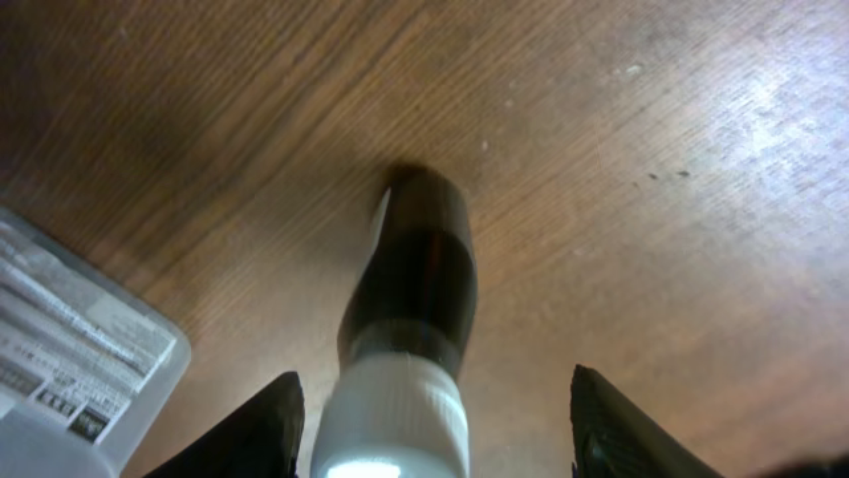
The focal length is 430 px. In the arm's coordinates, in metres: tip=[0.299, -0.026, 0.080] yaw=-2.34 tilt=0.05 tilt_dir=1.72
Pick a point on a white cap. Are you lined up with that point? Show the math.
White cap: pixel (393, 429)
Going straight down, the gripper lands at: (428, 224)
Gap right in the picture ~ -0.005 m
Gap up in the picture ~ 0.011 m (measured parallel to the ground, though from here the point appears below the landing spot)
Picture right, in the arm's axes = (cos(yaw), sin(yaw)) = (cos(-2.34), sin(-2.34)) = (-0.696, -0.718)
Picture up, in the arm's axes = (-sin(yaw), cos(yaw)) = (0.718, -0.696)
Move = gap right * picture right + gap up * picture up = -0.005 * (-0.696, -0.718) + 0.011 * (0.718, -0.696) = (0.011, -0.004) m
New position = tip + move = (0.299, -0.026) + (0.011, -0.004) = (0.310, -0.030) m
Length of the move = sqrt(0.011**2 + (-0.004)**2) = 0.012 m
Lined up (within 0.02 m)? 0.012 < 0.02, so yes
